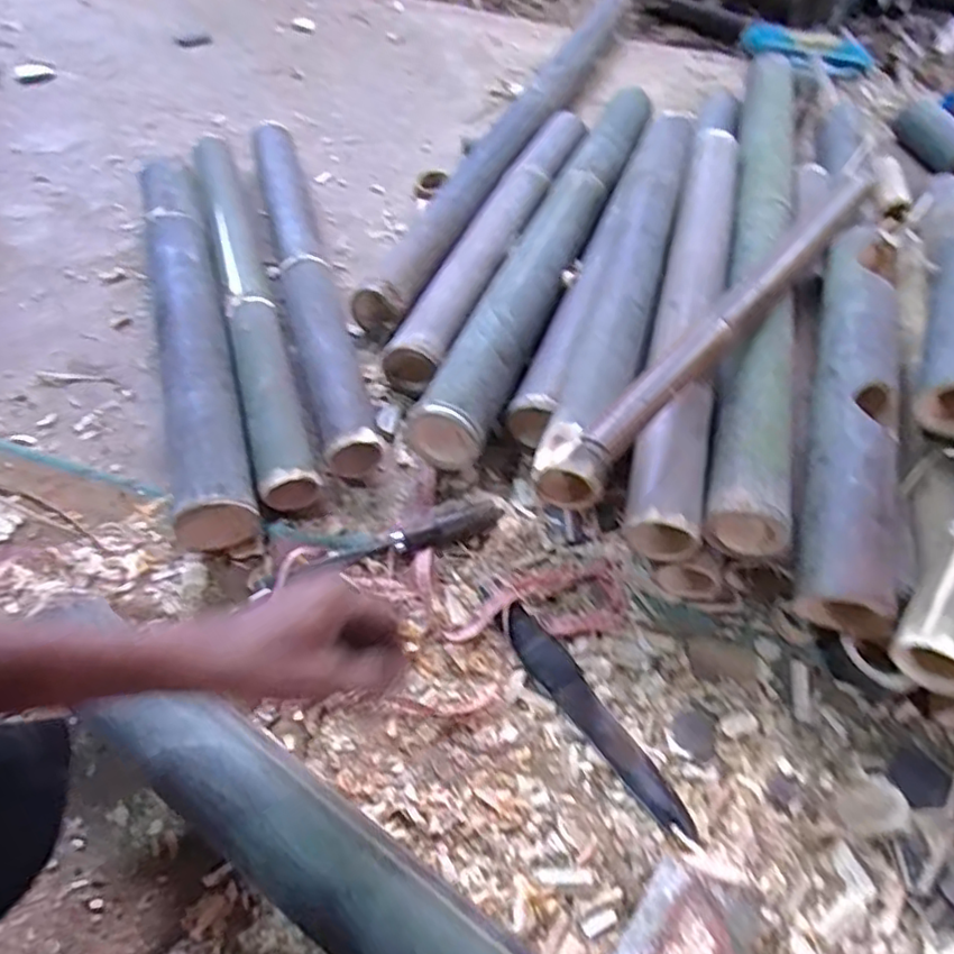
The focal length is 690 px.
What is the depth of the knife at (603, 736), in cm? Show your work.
Edges: (504, 613), (698, 837)
True size parallel to the image plane ≈ 25.8 cm
Apparent size = √((698 − 504)² + (837 − 613)²) = 296 px
Depth = focal length × true size ÷ apparent size = 690 × 25.8 ÷ 296 = 60.1 cm
